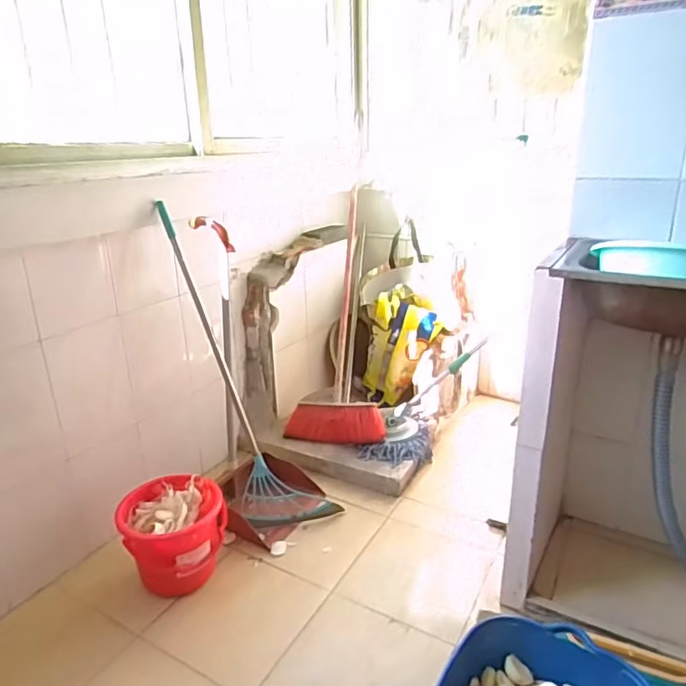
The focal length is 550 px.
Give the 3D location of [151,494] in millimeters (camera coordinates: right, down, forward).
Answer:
(-465, 368, 1322)

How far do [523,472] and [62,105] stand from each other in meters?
1.306

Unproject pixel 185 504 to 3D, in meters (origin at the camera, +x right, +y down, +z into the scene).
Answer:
(-0.367, 0.377, 1.273)

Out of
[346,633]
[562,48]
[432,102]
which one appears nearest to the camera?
[346,633]

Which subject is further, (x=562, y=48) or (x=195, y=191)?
(x=562, y=48)

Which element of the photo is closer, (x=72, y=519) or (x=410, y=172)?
(x=72, y=519)

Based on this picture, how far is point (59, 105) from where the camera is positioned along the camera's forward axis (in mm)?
1263

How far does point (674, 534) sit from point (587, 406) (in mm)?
329

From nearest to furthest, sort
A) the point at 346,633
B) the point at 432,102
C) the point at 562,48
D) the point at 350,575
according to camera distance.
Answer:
the point at 346,633 < the point at 350,575 < the point at 562,48 < the point at 432,102

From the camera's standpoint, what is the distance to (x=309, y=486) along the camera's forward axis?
5.301 ft

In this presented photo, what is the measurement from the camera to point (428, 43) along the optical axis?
199.6cm

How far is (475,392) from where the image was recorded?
86.11 inches

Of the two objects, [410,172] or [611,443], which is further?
[410,172]

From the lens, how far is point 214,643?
1.130 metres

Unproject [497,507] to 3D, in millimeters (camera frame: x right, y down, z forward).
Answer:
(444, 473, 1571)

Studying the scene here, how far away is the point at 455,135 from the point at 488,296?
0.635 metres

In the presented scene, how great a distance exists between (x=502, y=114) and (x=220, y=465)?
1.567 metres

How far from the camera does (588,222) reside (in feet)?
4.085

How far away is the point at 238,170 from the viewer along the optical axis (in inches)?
82.92

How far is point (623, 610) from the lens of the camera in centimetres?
115.2

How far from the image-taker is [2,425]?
1.154m

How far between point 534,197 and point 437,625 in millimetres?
1482

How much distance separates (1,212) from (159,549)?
0.759 metres
